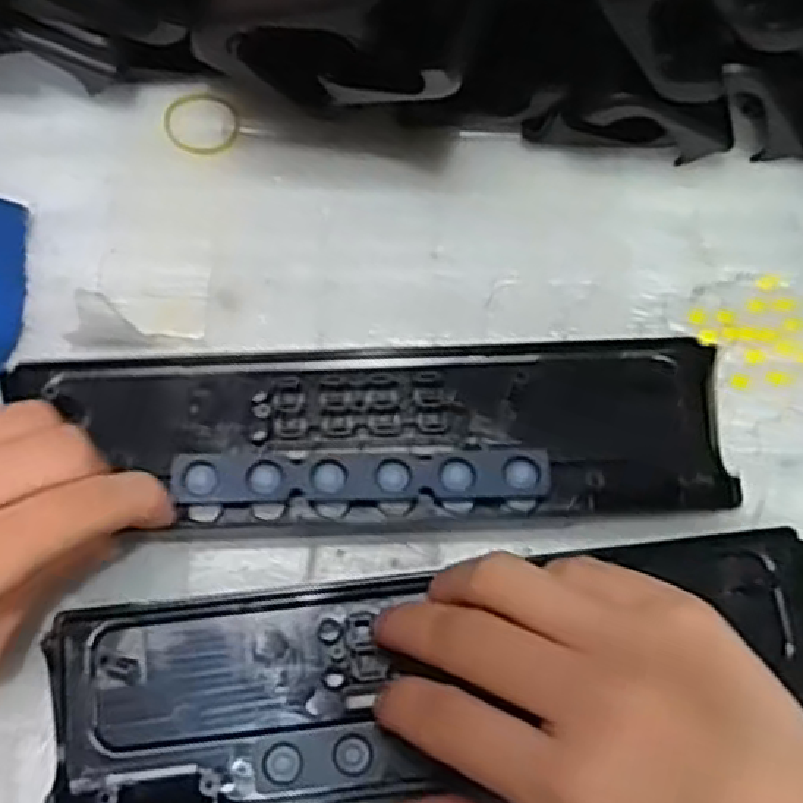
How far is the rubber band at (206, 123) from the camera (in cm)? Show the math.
Edges: (162, 124), (241, 124)
True span ≈ 3.2 cm
Apparent span = 241 - 162 = 79 px
Focal length ≈ 980 px
Depth = focal length × true span / apparent span = 980 × 3.2 / 79 = 39.7 cm
